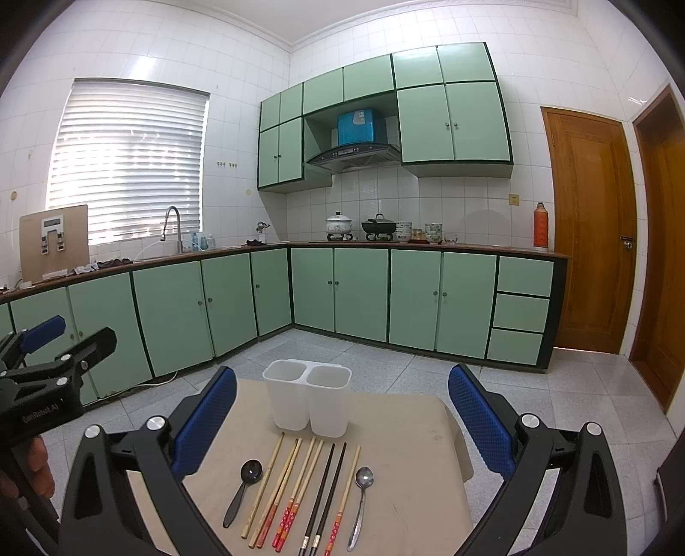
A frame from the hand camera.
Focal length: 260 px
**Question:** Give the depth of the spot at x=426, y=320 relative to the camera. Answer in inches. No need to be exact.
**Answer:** It's 69in away.

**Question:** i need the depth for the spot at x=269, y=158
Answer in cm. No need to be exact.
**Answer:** Maybe 236cm.

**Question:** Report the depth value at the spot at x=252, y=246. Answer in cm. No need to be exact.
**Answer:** Close to 204cm.

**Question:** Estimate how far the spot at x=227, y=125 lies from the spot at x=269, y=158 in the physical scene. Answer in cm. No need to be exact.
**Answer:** About 59cm.

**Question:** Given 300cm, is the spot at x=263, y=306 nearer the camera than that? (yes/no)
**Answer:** Yes

